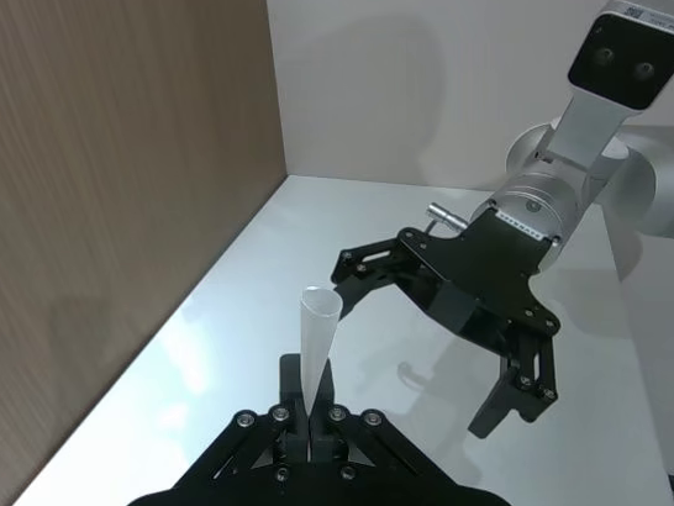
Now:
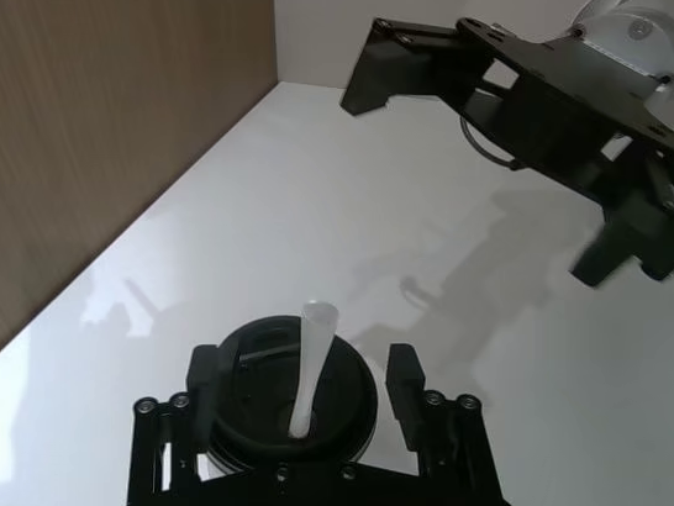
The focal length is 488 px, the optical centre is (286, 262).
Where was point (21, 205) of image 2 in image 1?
[82, 322]
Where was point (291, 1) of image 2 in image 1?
[297, 113]
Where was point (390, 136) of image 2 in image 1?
[390, 225]
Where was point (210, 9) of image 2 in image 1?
[227, 134]
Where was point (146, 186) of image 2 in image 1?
[178, 288]
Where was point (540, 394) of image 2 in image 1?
[518, 468]
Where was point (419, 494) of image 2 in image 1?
on the gripper
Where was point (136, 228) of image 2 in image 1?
[171, 326]
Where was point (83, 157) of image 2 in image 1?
[128, 275]
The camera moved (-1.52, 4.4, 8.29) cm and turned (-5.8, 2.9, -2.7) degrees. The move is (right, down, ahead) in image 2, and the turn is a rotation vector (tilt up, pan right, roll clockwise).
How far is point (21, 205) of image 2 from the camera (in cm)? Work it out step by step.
In image 1: (82, 322)
Lens distortion: small
With the camera's turn undone = (82, 322) rotated by (5.8, -2.9, 2.7) degrees = (52, 263)
Disparity in y = 263 - 205 = 58 px
Pixels from centre = 263 - 262 = 1 px
Depth = (focal length * move down - pixels from centre * move ahead) / disparity = (488 * 4.4 - 1 * 8.29) / 58 = (2147.2 - 8.29) / 58 = 2138.91 / 58 = 36.9 cm
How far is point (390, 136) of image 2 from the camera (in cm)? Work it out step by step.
In image 1: (390, 225)
Lens distortion: small
With the camera's turn undone = (390, 225) rotated by (5.8, -2.9, 2.7) degrees = (368, 180)
Disparity in y = 180 - 136 = 44 px
Pixels from centre = 180 - 262 = -82 px
Depth = (focal length * move down - pixels from centre * move ahead) / disparity = (488 * 4.4 - (-82) * 8.29) / 44 = (2147.2 - (-679.78)) / 44 = 2826.98 / 44 = 64.2 cm
